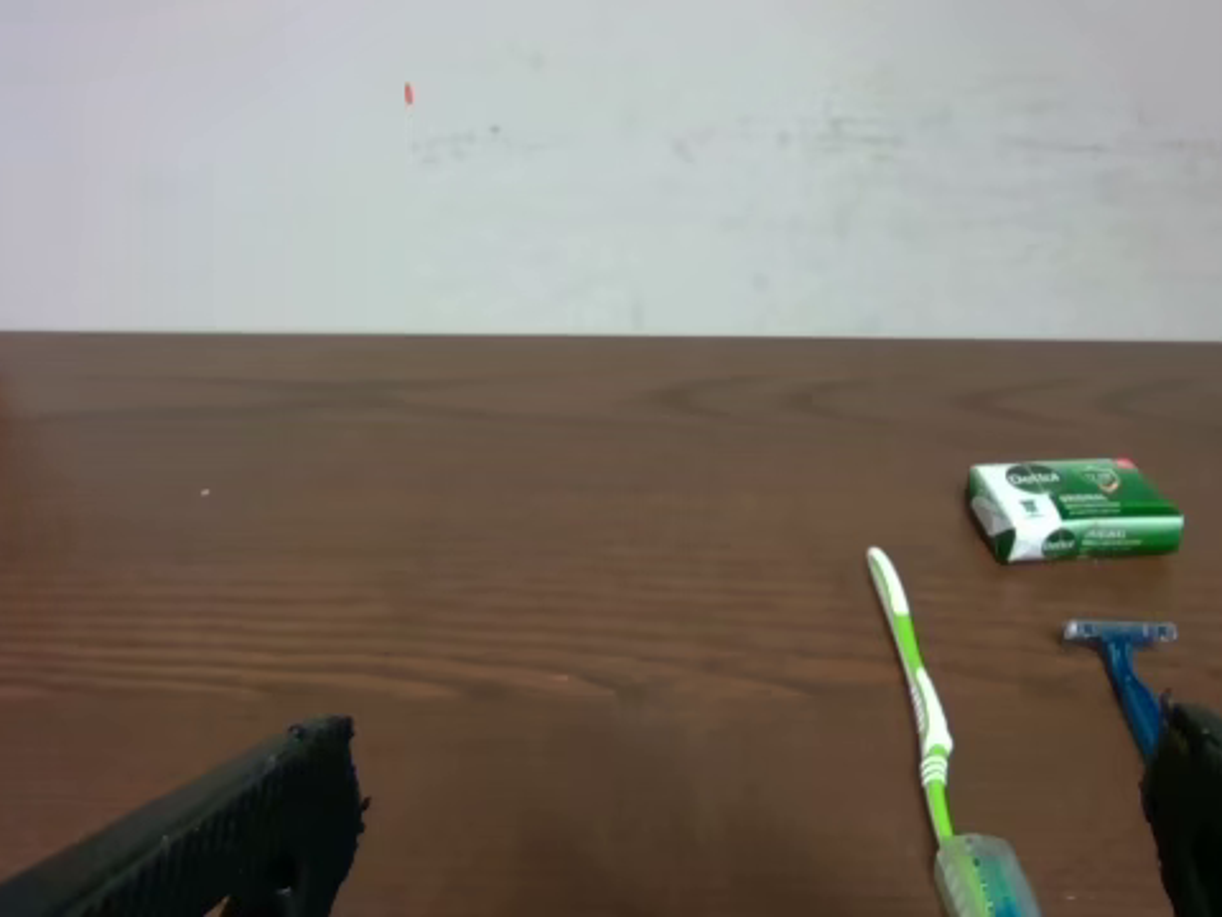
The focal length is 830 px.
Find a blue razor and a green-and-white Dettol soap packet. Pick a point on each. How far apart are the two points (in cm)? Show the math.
Blue razor: at (1113, 638), depth ≈ 33.9 cm
Green-and-white Dettol soap packet: at (1062, 510), depth ≈ 38.3 cm
Difference in the image plane ≈ 5.0 cm
Depth difference = 38.3 - 33.9 = 4.4 cm
Distance = sqrt(difference in the image plane^2 + depth difference^2) = sqrt(5.0^2 + 4.4^2) = 6.7 cm
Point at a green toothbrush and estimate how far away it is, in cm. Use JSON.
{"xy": [976, 857], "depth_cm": 25.1}
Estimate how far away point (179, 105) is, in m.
0.52
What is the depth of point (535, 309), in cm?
60.3
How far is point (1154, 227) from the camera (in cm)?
57.8
